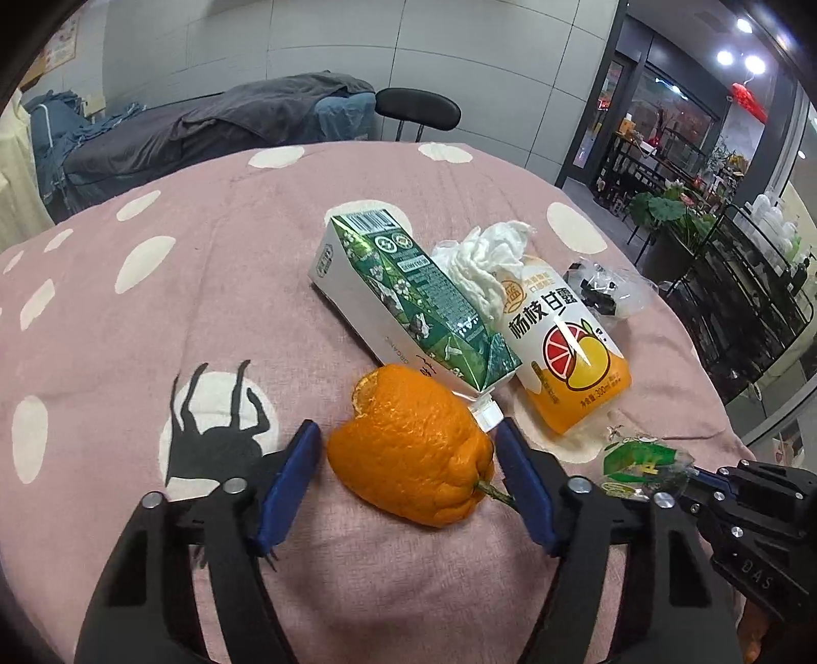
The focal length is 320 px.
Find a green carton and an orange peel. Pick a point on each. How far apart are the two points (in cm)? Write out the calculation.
Green carton: pixel (409, 302), depth ≈ 14.4 cm
Orange peel: pixel (414, 450), depth ≈ 9.4 cm
Offset in the image plane ≈ 5.2 cm
Depth offset = 14.4 - 9.4 = 5.0 cm
Total distance = √(offset in the image plane² + depth offset²) = √(5.2² + 5.0²) = 7.2 cm
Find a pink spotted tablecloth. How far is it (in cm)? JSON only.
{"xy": [153, 317], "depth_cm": 15.6}
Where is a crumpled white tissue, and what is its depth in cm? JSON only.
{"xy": [485, 261], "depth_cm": 17.2}
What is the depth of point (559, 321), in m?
0.158
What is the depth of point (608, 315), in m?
0.186
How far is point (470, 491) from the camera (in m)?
0.101
